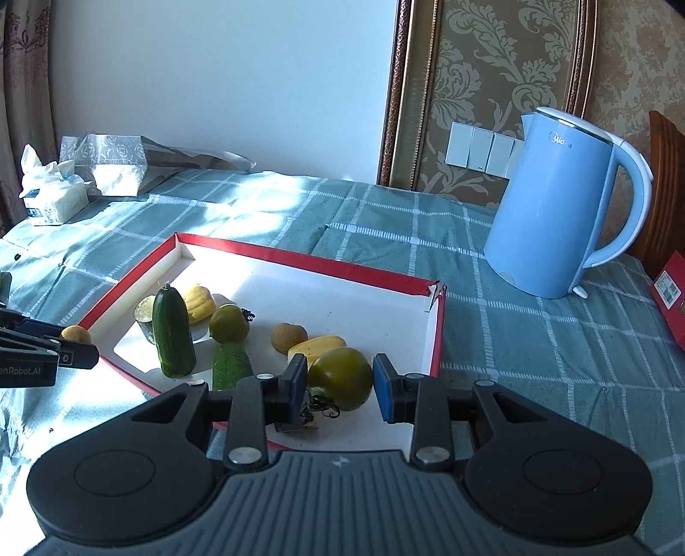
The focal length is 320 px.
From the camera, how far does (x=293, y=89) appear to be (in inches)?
23.17

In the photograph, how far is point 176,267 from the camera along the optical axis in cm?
35.2

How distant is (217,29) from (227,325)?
0.71m

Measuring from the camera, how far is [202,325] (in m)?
0.28

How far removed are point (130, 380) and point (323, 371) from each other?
17.8 cm

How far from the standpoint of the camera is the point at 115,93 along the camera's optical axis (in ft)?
2.15

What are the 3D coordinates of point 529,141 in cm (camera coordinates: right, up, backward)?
(24.0, 18.2, -32.4)

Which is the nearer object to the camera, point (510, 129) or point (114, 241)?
point (114, 241)

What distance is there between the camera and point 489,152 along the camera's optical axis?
1.809 feet

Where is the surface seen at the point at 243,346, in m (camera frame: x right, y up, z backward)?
(-0.086, -0.054, -0.273)

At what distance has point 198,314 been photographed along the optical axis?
27.8 cm

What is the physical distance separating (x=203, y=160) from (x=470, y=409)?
704mm

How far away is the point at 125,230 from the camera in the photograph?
41.9 cm

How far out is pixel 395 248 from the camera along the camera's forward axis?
41.8cm

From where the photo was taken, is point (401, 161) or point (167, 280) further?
point (401, 161)

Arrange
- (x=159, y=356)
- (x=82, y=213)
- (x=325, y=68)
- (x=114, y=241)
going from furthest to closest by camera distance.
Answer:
(x=325, y=68) > (x=82, y=213) > (x=114, y=241) > (x=159, y=356)

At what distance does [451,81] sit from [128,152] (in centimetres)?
62.3

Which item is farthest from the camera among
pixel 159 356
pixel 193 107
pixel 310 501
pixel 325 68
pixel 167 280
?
pixel 193 107

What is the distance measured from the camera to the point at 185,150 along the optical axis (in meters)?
0.57

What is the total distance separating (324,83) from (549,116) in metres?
0.46

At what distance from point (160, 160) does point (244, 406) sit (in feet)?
2.04

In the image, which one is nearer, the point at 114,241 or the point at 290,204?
the point at 114,241

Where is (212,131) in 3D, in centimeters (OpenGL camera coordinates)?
(-31.3, 37.8, -68.1)
